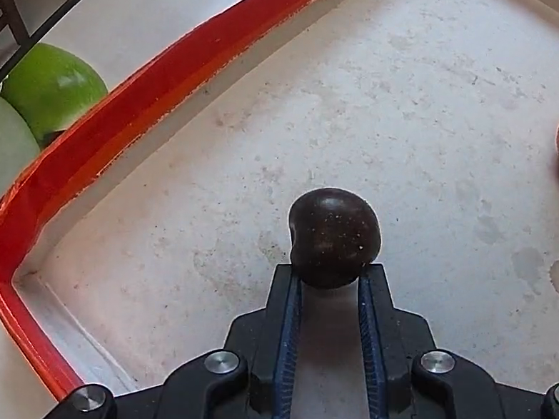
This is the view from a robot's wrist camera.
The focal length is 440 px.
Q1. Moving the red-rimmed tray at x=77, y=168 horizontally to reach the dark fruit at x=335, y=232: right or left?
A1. Right.

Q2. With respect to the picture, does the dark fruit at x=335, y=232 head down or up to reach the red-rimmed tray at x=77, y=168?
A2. Up.

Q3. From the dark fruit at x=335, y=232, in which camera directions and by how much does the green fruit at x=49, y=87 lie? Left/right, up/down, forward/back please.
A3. Left: 110 millimetres, up: 48 millimetres and forward: 32 millimetres.

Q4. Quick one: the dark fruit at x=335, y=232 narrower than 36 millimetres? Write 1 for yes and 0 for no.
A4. 1

